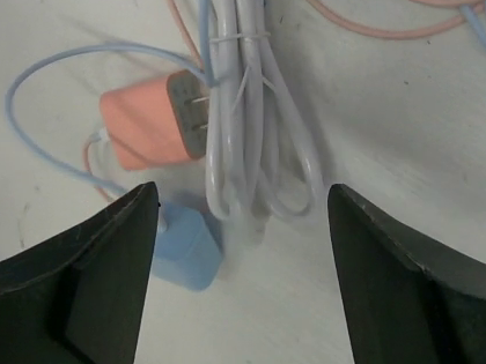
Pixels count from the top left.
[request] How far ahead of the fingertips is the blue plug located at (185, 250), measured along the gripper's pointing direction in inches?
[reply] 0.5 inches.
[request] Measure how far the orange plug located at (151, 127) is from the gripper's fingertips.
a: 4.7 inches
b: 3.0 inches
[reply] b
[request] Is the blue plug located at (185, 250) located at the right of the gripper, in this picture?
a: No
b: Yes
[reply] a
